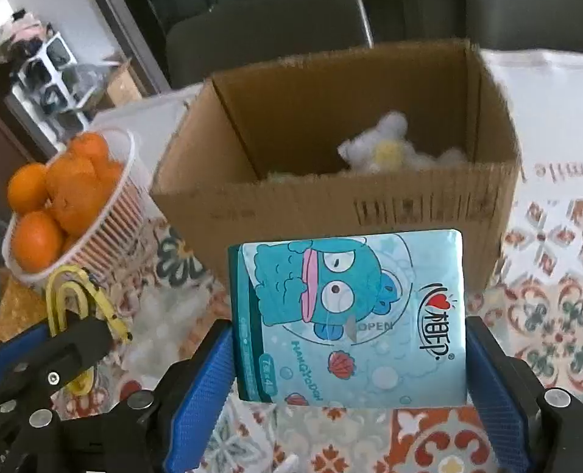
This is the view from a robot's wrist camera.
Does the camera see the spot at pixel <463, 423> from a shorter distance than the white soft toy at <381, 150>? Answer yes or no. yes
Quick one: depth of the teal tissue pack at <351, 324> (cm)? 9.9 cm
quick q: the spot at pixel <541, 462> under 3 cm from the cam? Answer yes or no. no
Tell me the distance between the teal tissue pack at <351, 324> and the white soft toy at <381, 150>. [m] 0.221 m
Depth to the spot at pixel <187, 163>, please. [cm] 28.3 cm
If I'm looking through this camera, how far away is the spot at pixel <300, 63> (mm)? 290 mm
